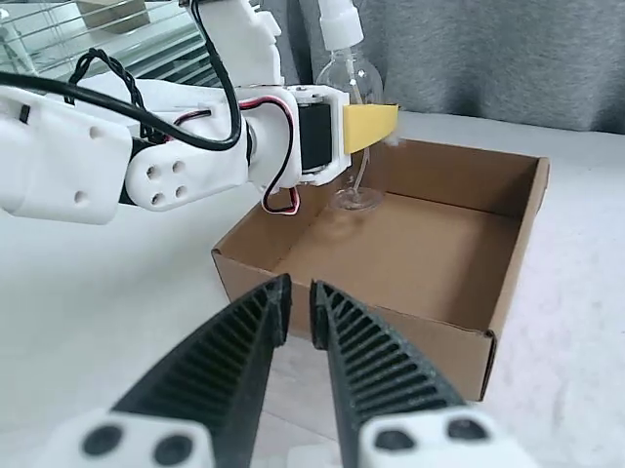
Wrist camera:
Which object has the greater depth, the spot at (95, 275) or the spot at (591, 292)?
spot at (95, 275)
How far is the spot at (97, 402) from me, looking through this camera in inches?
10.2
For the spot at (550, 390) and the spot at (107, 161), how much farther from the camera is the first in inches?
3.1
